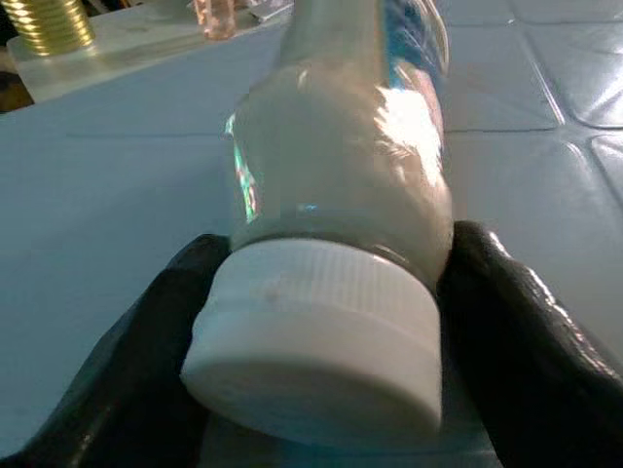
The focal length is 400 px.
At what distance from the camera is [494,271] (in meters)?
0.068

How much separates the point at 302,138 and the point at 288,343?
3.6 cm

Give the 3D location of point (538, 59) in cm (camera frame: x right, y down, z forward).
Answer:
(10.9, -8.1, 18.6)

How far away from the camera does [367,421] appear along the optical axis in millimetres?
59

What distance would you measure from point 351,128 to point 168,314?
4.5 cm

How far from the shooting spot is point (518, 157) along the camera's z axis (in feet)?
0.439

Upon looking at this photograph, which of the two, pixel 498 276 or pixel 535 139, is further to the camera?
pixel 535 139

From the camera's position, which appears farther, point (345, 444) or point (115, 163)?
point (115, 163)

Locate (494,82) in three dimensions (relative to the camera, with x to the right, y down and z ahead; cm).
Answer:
(8.0, -6.5, 17.1)

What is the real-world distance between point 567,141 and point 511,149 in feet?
0.069

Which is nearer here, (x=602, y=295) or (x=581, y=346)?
(x=581, y=346)

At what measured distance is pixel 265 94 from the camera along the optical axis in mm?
78

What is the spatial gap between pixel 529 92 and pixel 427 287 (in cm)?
13.6

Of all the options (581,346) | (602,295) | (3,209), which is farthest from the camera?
(3,209)

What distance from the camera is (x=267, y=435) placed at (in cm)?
7.1

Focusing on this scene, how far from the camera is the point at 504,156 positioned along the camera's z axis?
0.135 m

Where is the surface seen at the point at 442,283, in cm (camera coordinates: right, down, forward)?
(2.6, 1.1, 7.7)

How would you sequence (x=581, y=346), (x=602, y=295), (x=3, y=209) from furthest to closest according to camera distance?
(x=3, y=209), (x=602, y=295), (x=581, y=346)

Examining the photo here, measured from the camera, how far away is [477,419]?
2.76 inches

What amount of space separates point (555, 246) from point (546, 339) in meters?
0.057

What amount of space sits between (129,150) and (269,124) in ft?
0.314

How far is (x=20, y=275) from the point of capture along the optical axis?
4.19 inches

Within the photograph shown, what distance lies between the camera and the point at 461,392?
7.3 cm
